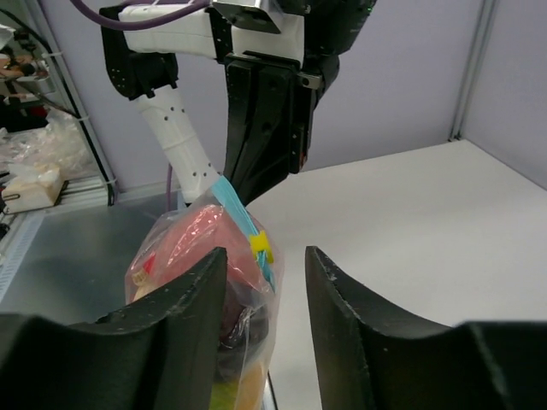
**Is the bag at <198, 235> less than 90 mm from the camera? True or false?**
False

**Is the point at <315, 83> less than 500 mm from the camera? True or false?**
True

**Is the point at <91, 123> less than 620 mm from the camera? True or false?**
False

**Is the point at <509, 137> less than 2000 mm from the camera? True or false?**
True

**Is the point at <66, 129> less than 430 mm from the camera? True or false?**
False

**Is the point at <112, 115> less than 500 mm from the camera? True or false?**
False

